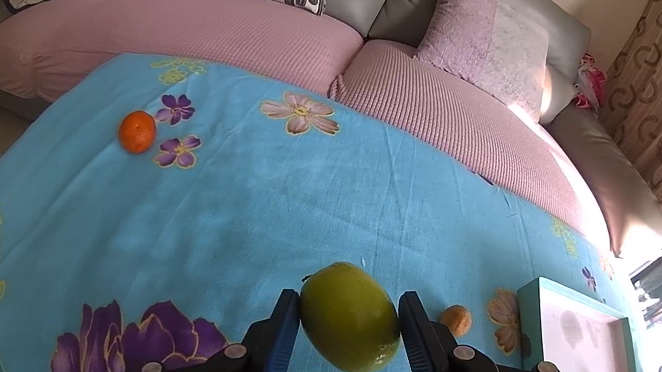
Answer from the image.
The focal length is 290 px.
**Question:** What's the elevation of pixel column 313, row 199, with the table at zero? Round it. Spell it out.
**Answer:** zero centimetres

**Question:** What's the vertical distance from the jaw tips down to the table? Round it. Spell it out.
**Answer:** six centimetres

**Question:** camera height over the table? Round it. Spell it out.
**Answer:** eighteen centimetres

